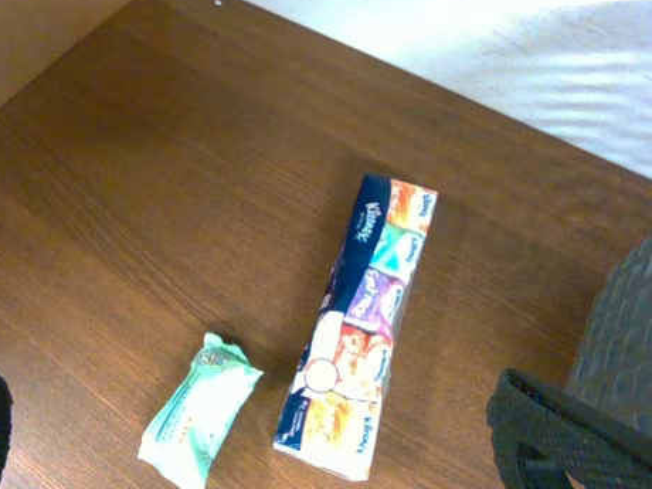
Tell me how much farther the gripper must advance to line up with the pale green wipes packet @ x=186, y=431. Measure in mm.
The approach-axis offset between the TCP and the pale green wipes packet @ x=186, y=431 is 193 millimetres.
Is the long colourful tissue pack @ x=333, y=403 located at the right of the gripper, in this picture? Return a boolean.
true
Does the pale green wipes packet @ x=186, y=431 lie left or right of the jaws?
Aligning the TCP with the pale green wipes packet @ x=186, y=431 requires a shift to the left.
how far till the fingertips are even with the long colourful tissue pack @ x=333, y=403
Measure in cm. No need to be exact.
To be level with the long colourful tissue pack @ x=333, y=403, the gripper must still advance 19 centimetres.
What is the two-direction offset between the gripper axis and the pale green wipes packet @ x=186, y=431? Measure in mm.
To line the gripper up with the pale green wipes packet @ x=186, y=431 in its own frame, it should move 66 millimetres left and 234 millimetres down.
